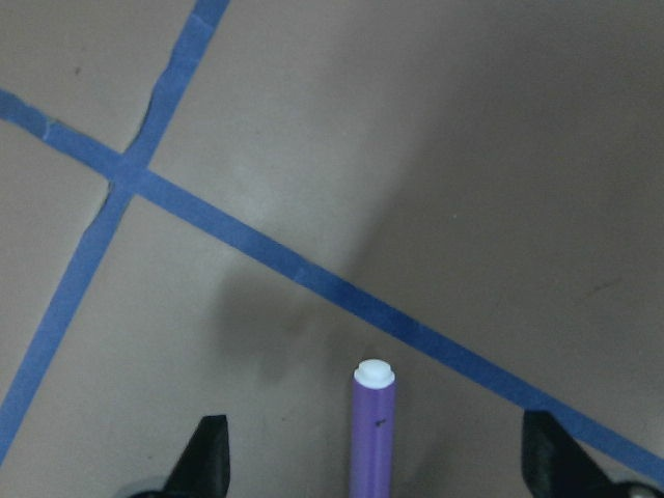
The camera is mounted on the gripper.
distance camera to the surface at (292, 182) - 17.2 centimetres
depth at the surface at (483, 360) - 18.4 centimetres
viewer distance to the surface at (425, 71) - 16.5 centimetres
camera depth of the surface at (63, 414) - 19.0 centimetres
